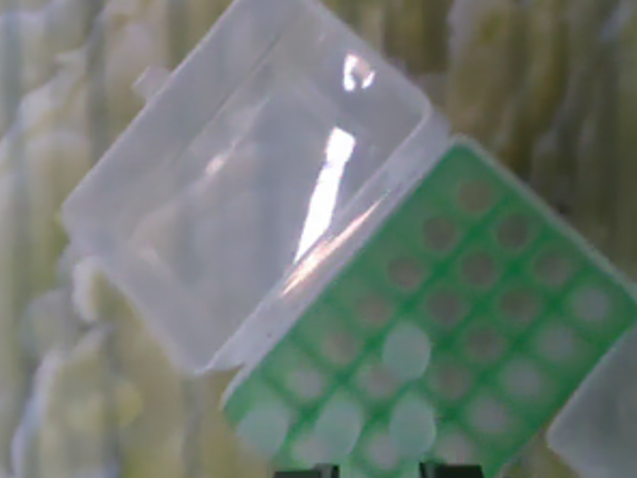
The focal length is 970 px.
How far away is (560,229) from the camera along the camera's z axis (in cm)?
31.2

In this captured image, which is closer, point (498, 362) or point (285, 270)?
point (498, 362)

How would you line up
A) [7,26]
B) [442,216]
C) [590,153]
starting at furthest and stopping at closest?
[7,26] > [590,153] > [442,216]

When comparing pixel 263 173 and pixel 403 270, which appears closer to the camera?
pixel 403 270

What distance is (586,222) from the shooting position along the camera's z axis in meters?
0.442

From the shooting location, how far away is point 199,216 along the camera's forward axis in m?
0.466

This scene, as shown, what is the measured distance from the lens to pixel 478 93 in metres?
0.441

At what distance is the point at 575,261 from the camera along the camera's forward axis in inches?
12.28

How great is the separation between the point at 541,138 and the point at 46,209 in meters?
0.237

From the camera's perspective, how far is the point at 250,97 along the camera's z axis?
0.455 metres

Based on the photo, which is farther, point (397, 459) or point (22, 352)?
point (22, 352)

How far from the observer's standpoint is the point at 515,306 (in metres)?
0.316

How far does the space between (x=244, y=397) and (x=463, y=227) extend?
3.65 inches

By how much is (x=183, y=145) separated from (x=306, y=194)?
62mm

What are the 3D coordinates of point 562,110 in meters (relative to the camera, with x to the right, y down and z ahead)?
(0.112, -0.059, 0.437)

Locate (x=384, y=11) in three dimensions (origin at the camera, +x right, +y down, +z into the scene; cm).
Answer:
(3.0, -10.4, 44.2)

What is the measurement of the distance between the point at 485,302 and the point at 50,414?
0.859ft

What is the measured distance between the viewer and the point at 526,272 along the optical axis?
314 mm

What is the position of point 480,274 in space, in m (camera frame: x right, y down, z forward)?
(0.053, 0.012, 0.316)

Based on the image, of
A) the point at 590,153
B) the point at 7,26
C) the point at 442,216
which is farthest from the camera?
the point at 7,26

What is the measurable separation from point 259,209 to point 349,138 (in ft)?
0.179

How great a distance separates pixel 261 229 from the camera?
46.2 cm

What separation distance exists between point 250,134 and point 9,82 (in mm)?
117
